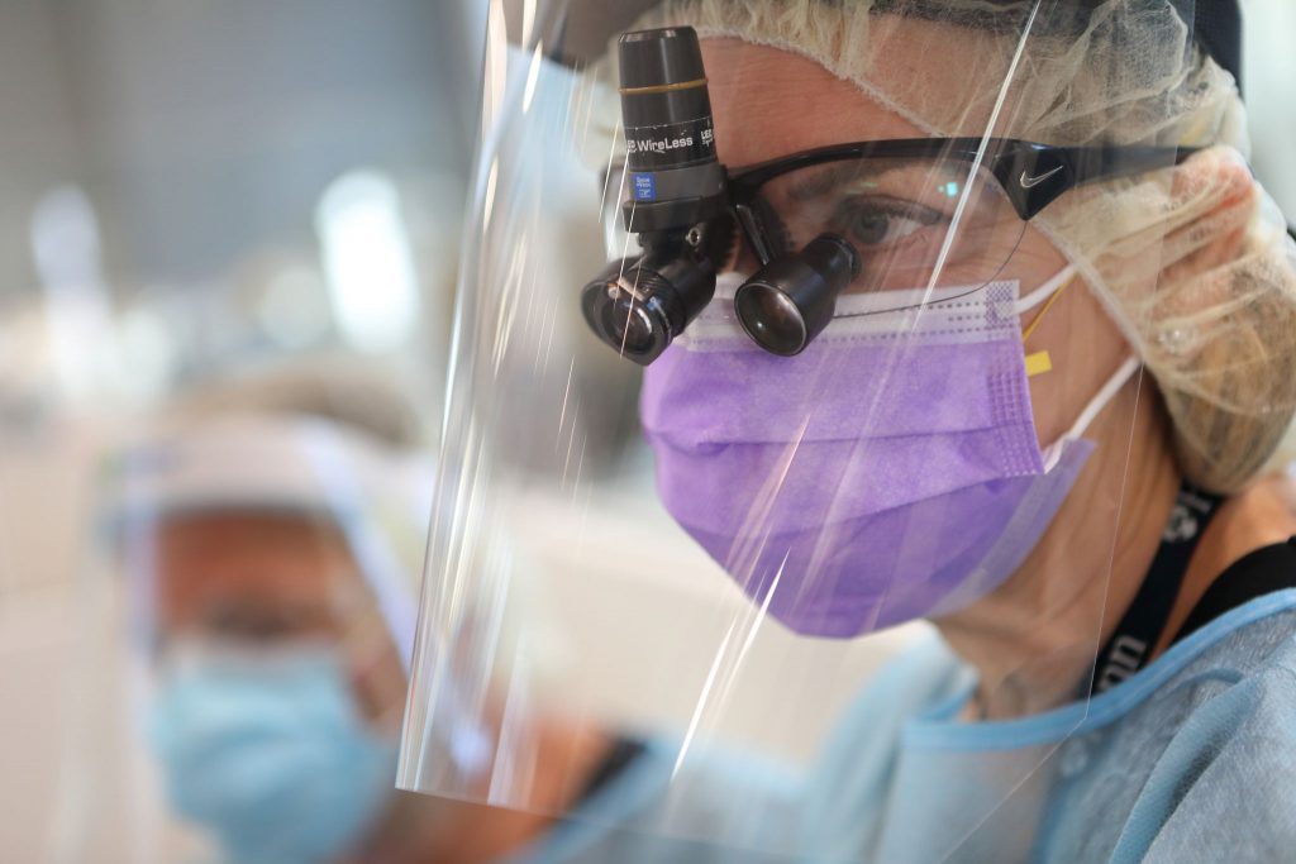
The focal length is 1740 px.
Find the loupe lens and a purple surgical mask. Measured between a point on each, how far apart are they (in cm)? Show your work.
Loupe lens: at (647, 304), depth ≈ 48.3 cm
Purple surgical mask: at (863, 454), depth ≈ 49.8 cm
Offset across the image ≈ 7.5 cm
Depth offset = 49.8 - 48.3 = 1.5 cm
Straight-line distance = sqrt(offset across the image^2 + depth offset^2) = sqrt(7.5^2 + 1.5^2) = 7.6 cm
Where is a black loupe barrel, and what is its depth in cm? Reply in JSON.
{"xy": [667, 130], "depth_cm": 48.5}
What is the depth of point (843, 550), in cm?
50.5
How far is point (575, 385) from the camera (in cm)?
51.3
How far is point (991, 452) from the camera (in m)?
0.514
